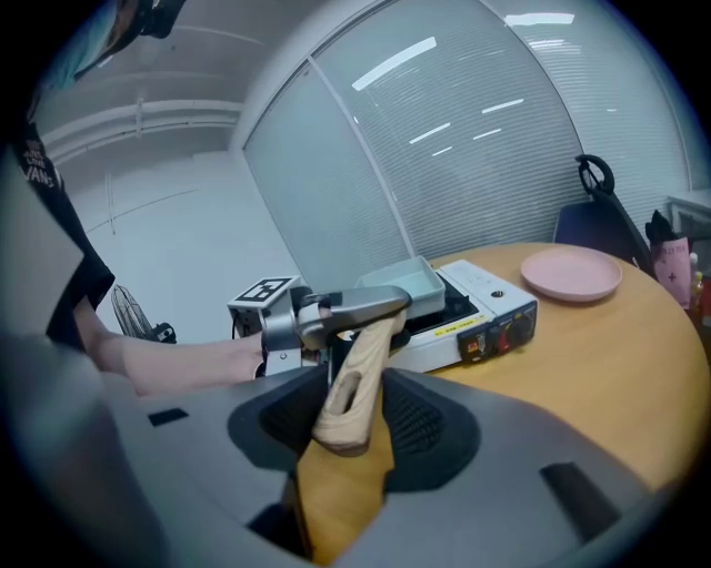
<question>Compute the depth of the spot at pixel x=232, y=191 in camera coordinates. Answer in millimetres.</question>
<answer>1238 millimetres.</answer>
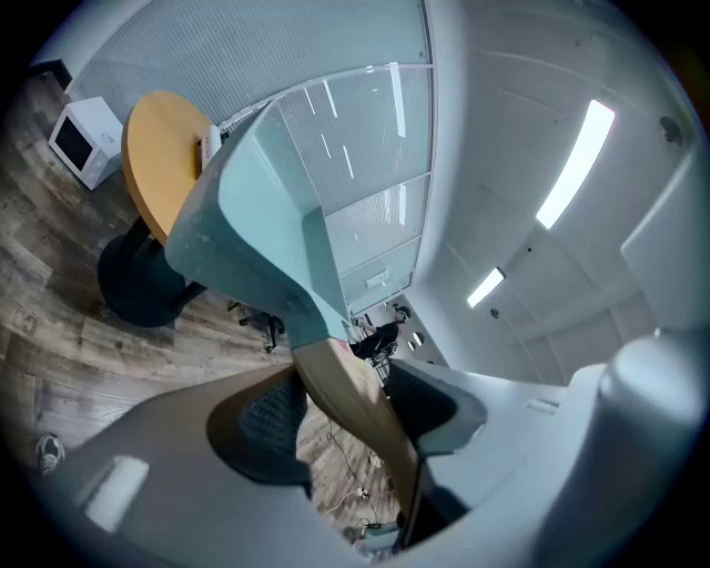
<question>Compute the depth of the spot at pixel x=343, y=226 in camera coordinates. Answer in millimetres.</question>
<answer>1744 millimetres.</answer>
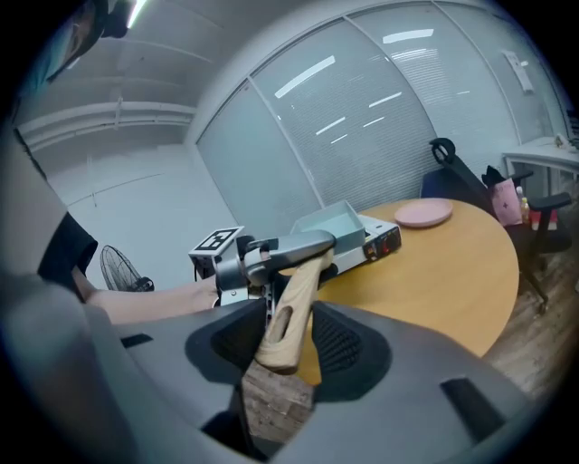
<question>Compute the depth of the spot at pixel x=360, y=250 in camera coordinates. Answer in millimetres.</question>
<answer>383 millimetres.</answer>
